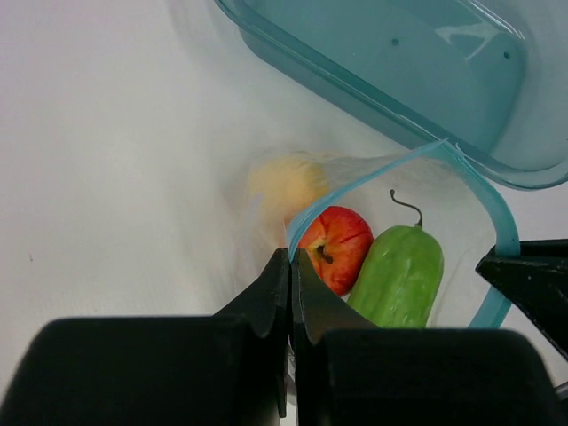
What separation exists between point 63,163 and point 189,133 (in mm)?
110

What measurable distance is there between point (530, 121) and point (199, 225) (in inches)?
13.64

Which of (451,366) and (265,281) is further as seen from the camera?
(265,281)

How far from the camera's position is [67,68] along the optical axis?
0.306m

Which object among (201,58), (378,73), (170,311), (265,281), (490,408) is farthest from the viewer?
(378,73)

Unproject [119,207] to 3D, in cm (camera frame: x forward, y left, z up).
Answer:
(29.8, 14.6, 0.6)

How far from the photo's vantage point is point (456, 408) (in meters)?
0.029

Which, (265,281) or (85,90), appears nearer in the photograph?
(265,281)

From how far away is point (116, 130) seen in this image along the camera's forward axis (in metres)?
0.306

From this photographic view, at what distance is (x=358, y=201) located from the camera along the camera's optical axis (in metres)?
0.338

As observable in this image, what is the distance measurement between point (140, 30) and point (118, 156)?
123 millimetres

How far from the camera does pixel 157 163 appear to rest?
12.13 inches

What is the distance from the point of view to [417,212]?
346 mm

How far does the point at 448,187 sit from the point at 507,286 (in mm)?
192

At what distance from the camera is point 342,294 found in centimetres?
22.3

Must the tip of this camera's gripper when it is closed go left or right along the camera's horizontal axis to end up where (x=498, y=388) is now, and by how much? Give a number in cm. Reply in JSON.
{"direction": "right", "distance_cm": 1.7}

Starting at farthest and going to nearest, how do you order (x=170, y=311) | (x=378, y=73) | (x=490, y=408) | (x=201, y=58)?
(x=378, y=73) → (x=201, y=58) → (x=170, y=311) → (x=490, y=408)

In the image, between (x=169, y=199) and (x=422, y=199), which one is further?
(x=422, y=199)

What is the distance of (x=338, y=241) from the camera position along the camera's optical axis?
0.223 meters

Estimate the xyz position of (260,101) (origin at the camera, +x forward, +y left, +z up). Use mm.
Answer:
(331, 27, 107)

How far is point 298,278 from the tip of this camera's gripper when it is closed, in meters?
0.042

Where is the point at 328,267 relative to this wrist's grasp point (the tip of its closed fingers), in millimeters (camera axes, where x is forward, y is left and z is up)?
(73, -25, -15)

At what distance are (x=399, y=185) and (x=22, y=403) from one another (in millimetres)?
345

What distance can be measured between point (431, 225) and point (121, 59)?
33.6cm

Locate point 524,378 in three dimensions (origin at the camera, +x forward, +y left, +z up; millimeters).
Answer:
(30, -21, -15)

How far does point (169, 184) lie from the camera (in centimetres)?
30.8

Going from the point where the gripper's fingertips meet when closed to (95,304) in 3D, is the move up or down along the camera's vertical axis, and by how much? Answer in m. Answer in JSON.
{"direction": "down", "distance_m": 0.057}
